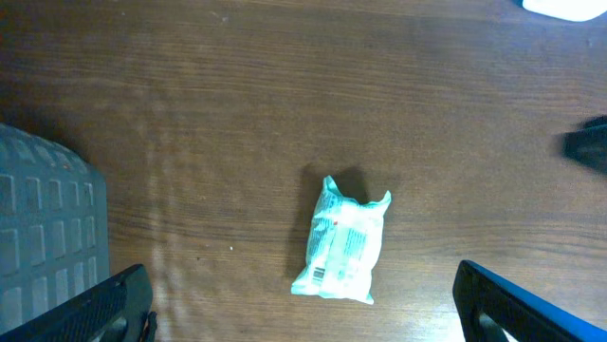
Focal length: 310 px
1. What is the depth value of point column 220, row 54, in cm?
35
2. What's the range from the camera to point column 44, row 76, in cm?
34
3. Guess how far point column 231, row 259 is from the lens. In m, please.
0.33
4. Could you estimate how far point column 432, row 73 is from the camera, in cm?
36
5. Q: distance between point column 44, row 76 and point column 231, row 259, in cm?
29
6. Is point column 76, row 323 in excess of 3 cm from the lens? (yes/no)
yes
